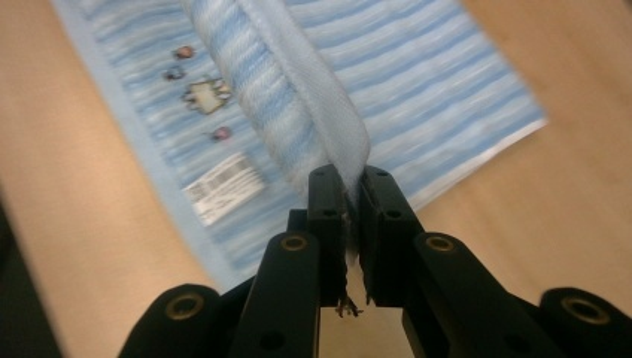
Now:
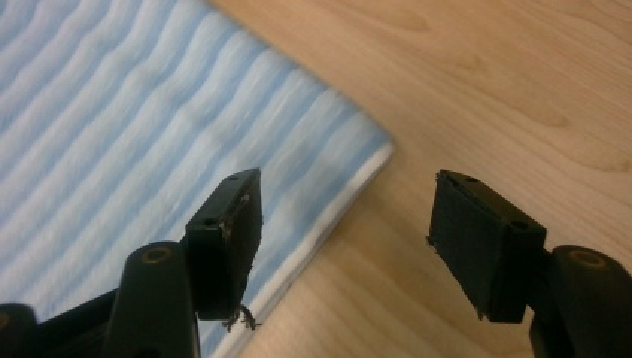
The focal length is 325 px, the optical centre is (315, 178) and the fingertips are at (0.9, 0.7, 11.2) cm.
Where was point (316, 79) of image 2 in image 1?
[510, 62]
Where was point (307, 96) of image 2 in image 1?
[500, 70]
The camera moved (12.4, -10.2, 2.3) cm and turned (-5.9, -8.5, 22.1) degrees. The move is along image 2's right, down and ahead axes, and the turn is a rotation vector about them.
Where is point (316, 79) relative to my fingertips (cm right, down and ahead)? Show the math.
Match in image 1: (510, 62)
Lens distortion: small
Without the rotation = (510, 62) rotated by (5.9, 8.5, -22.1) degrees = (518, -78)
Disparity in x = 518 - 316 = 202 px
Pixels from centre = 518 - 315 = 203 px
Depth = (focal length · move right - pixels from centre · move ahead) / disparity = (325 · 12.4 - 203 · 2.3) / 202 = (4030 - 466.9) / 202 = 3563.1 / 202 = 17.6 cm
Right of the camera = (x - centre x) · depth / focal length = (316 - 315) · 17.6 / 325 = 0.1 cm
Down from the camera = (y - centre y) · depth / focal length = (79 - 178) · 17.6 / 325 = -5.4 cm
Offset = (right, down, depth) - fingertips = (0.1, -5.4, 17.6) - (0.9, 0.7, 11.2) = (-0.8, -6.1, 6.4) cm
Between the fingers? no
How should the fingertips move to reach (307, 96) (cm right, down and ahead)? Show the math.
Match in image 1: (500, 70)
Lens distortion: small
Without the rotation = (500, 70) rotated by (5.9, 8.5, -22.1) degrees = (509, -63)
Disparity in x = 509 - 307 = 202 px
Pixels from centre = 509 - 315 = 194 px
Depth = (focal length · move right - pixels from centre · move ahead) / disparity = (325 · 12.4 - 194 · 2.3) / 202 = (4030 - 446.2) / 202 = 3583.8 / 202 = 17.7 cm
Right of the camera = (x - centre x) · depth / focal length = (307 - 315) · 17.7 / 325 = -0.4 cm
Down from the camera = (y - centre y) · depth / focal length = (96 - 178) · 17.7 / 325 = -4.5 cm
Offset = (right, down, depth) - fingertips = (-0.4, -4.5, 17.7) - (0.9, 0.7, 11.2) = (-1.3, -5.2, 6.5) cm
Between the fingers? no
